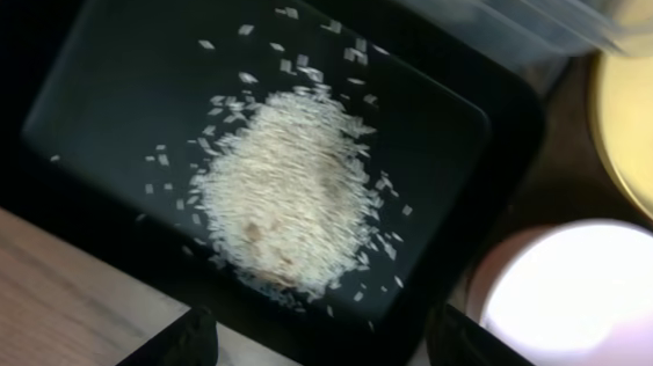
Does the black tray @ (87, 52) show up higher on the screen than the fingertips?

Yes.

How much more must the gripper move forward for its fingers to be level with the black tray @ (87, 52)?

Around 16.2 centimetres to go.

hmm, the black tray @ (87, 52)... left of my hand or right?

Left, I think.

